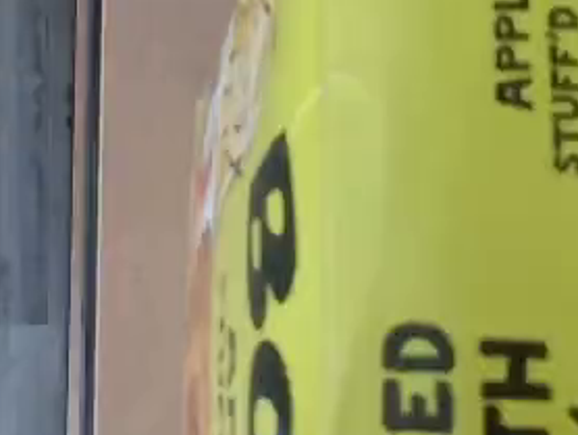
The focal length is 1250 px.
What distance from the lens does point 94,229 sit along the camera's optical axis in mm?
280

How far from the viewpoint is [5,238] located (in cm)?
98.0

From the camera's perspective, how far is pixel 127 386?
268 millimetres

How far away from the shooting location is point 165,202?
0.906ft

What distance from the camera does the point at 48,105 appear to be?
3.297 feet

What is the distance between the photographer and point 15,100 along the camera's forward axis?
100.0 centimetres

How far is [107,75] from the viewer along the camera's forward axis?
0.279 metres

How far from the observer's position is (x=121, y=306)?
0.888ft

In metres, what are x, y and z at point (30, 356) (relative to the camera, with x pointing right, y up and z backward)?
(-0.201, -0.108, -0.969)

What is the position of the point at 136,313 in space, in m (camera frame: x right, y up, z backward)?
(-0.033, -0.021, -0.271)

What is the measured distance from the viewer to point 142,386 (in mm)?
269

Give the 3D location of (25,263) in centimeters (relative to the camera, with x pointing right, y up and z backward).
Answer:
(-20.8, -3.7, -98.0)
